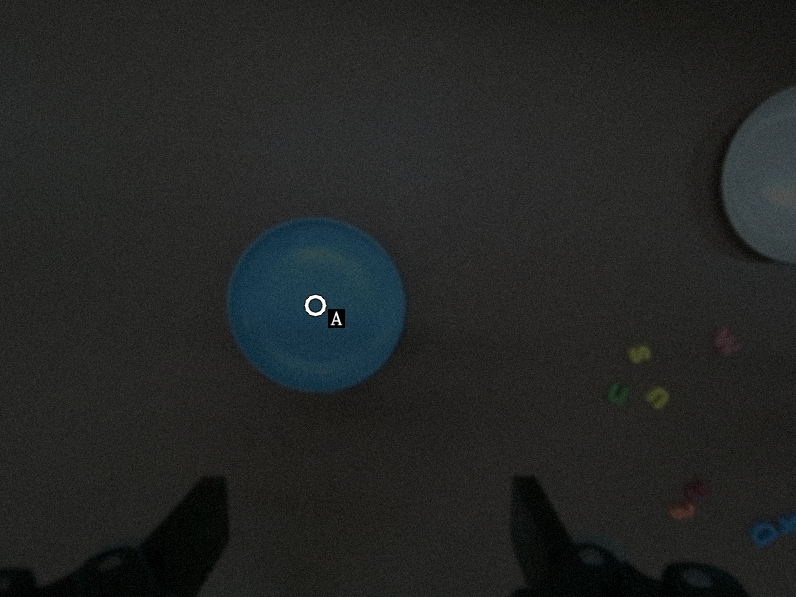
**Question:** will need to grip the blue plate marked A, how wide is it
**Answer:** 19.8 centimeters wide.

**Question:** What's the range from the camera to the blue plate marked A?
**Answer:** Roughly 55.8 centimeters.

